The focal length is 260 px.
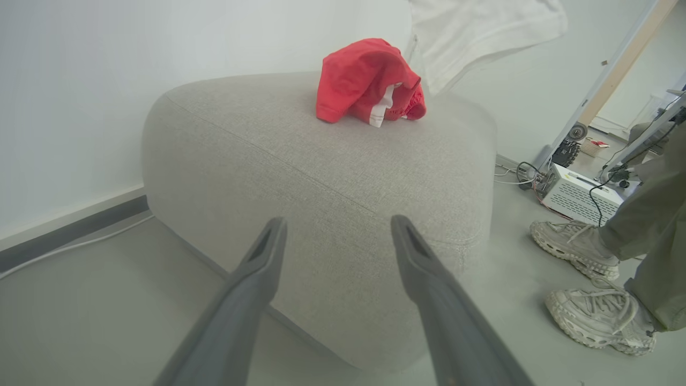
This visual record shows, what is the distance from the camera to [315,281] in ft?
1.054

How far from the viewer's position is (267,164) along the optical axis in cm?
31.9

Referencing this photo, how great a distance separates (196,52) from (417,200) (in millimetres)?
576

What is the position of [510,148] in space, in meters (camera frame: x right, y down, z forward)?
(0.890, -0.303, 1.405)

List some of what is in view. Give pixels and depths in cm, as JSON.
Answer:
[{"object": "plain red garment", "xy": [370, 80], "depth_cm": 35.7}, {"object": "seat", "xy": [443, 154], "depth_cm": 39.6}, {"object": "white vented box", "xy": [578, 195], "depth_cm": 111.0}]

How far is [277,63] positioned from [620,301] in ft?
3.591

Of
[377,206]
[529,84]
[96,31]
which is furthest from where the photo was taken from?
[529,84]

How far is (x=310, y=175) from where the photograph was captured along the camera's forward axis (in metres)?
0.307

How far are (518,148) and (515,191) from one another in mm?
261

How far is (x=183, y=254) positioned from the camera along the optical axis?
0.552 m

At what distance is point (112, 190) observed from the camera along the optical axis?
1.792ft

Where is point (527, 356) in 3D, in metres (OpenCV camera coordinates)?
(0.401, 0.339, 0.563)

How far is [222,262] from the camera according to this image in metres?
0.409

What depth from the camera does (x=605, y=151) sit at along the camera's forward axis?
8.210 feet

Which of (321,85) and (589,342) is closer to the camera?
(321,85)

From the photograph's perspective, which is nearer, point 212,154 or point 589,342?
point 212,154

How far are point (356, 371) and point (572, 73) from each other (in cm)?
153.4

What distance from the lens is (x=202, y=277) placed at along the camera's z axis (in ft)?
1.707
